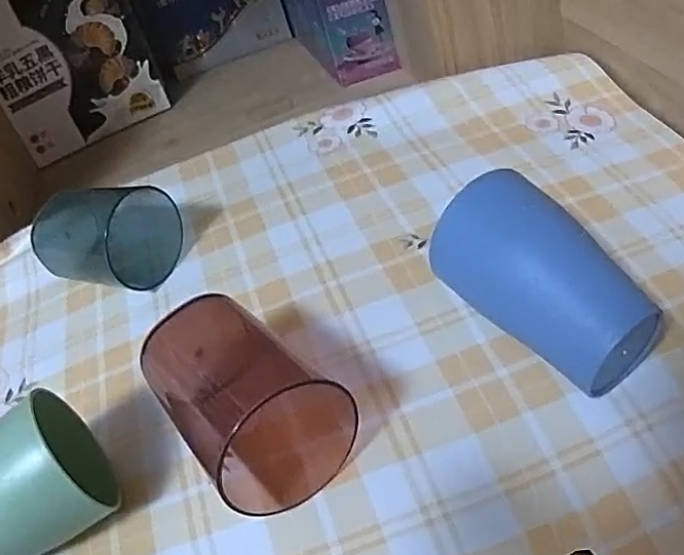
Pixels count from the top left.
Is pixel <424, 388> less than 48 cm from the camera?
Yes
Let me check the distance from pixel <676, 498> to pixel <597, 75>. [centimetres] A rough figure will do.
37 cm
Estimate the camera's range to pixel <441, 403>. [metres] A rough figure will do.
0.30 m
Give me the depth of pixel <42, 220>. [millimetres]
410 mm
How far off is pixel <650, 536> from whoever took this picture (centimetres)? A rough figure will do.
23 cm
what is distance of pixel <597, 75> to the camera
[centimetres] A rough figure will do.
49 cm
